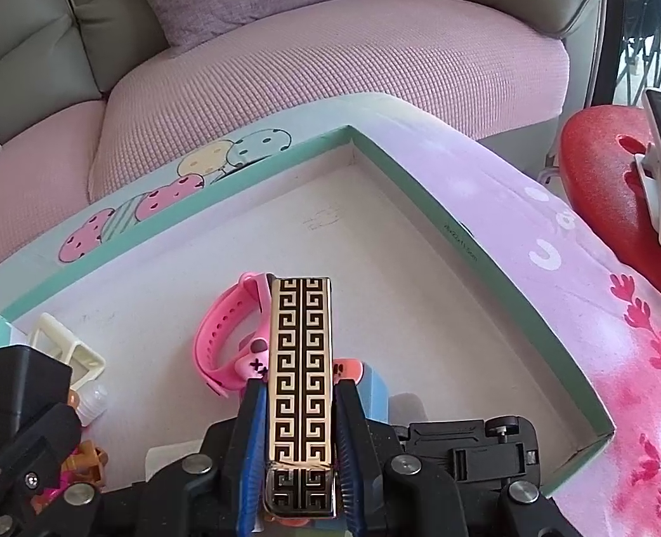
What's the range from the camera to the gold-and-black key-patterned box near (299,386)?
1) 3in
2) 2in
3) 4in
3)
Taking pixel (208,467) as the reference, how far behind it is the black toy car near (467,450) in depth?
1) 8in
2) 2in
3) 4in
2)
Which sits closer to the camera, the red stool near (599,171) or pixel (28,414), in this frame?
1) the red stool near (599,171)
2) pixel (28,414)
2)
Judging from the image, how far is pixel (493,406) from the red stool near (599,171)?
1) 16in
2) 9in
2)
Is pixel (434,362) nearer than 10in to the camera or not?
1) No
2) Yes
2)
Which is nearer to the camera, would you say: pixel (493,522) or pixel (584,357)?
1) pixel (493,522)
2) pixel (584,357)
1)
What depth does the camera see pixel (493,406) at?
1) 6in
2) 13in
1)
